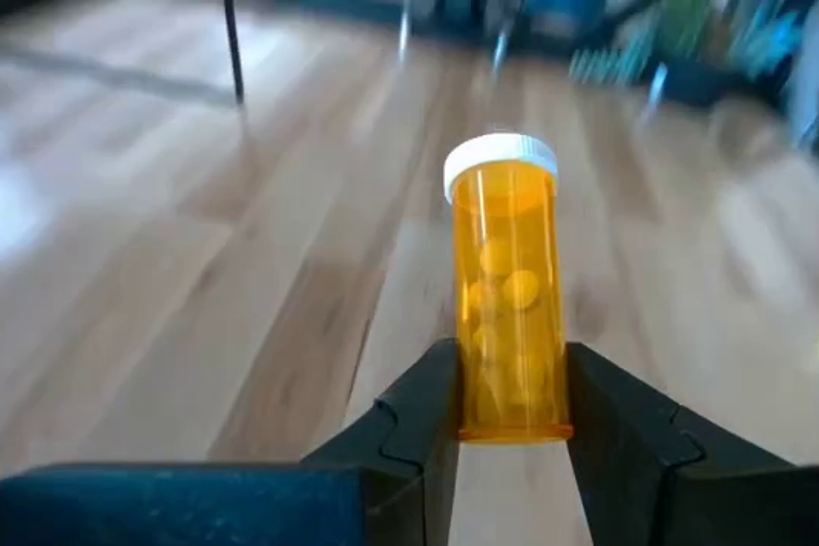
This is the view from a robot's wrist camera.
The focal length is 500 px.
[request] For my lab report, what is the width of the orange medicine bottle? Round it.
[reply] 2 cm
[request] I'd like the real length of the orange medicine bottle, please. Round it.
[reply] 7 cm
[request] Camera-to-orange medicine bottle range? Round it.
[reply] 10 cm
